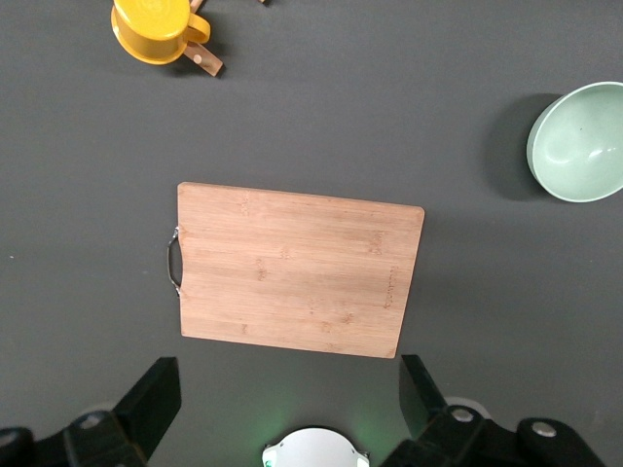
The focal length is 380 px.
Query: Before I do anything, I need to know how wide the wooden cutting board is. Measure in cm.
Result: 32.5 centimetres
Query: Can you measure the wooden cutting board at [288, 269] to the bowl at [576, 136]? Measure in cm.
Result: 41.0 centimetres
